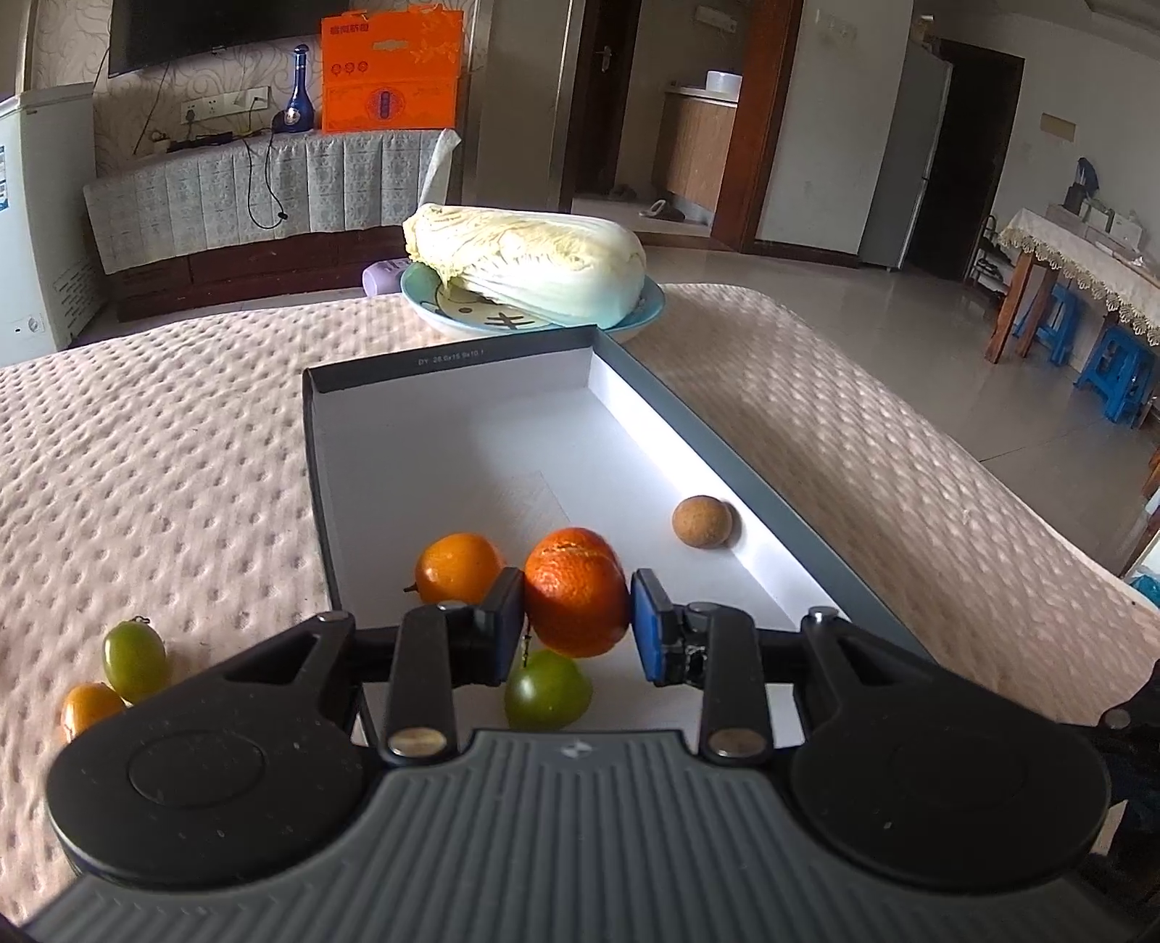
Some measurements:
- If someone wrongly assumed the napa cabbage and the small brown round fruit at 701,521 were equally far from the camera, would they underestimate or overestimate how big the small brown round fruit at 701,521 is compared with the napa cabbage?
- overestimate
- With only the camera's flash as light, would the green fruit at 545,690 receive less flash light than the napa cabbage?
- no
- To bring the bed cover at 145,471 to the middle of the view, should the viewport pan left or right?
- left
- With the camera turned upside down around its lens axis, which side of the small brown round fruit at 701,521 would the smooth orange fruit at 458,566 be on, right or left?
- right
